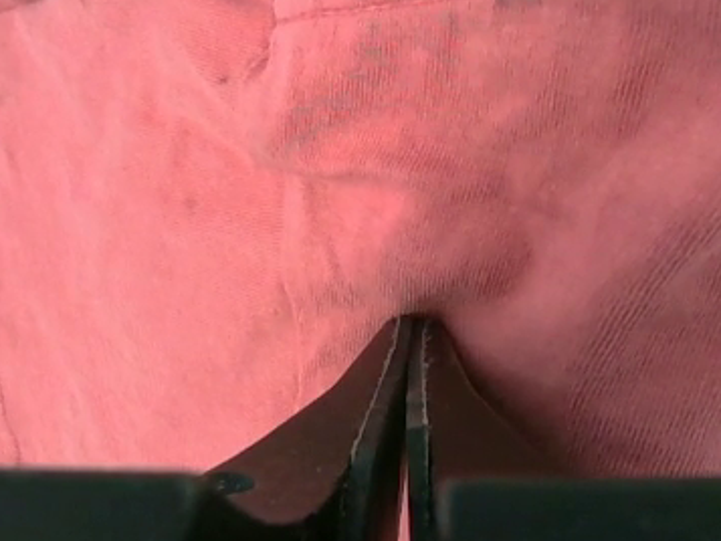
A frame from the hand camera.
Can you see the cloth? Yep
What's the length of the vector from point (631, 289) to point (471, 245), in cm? 2.9 centimetres
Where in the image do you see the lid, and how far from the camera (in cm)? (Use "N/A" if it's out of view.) N/A
